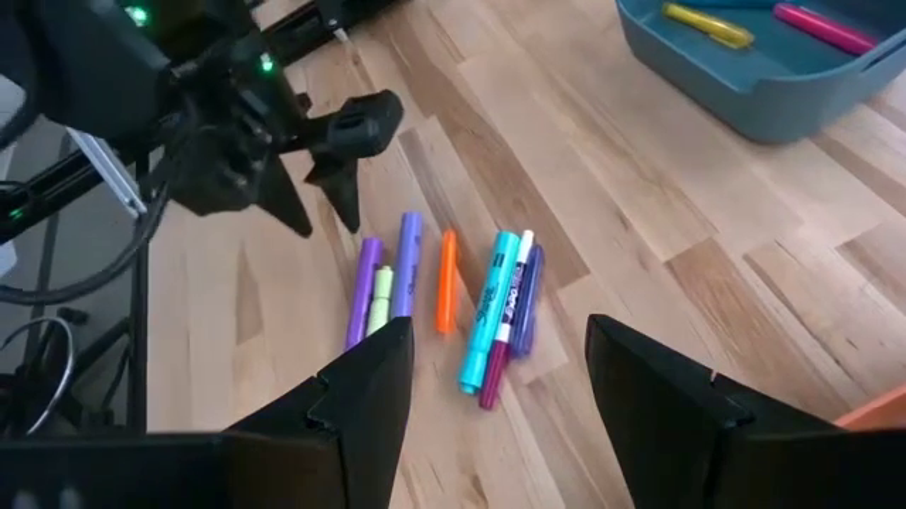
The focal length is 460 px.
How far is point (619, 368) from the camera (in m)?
0.087
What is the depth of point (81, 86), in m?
0.201
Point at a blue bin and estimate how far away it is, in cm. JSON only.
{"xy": [779, 86], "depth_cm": 26.9}
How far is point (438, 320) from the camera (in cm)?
35.0
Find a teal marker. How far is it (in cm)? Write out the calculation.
Position in the image: (489, 311)
Edges: (466, 391), (510, 234)
Apparent span = sqrt((510 - 466)**2 + (391 - 234)**2) = 163 px
Physical span ~ 12.0 cm
Depth = focal length * physical span / apparent span = 460 * 12.0 / 163 = 33.9 cm
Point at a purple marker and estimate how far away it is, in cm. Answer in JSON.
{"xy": [370, 259], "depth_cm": 39.0}
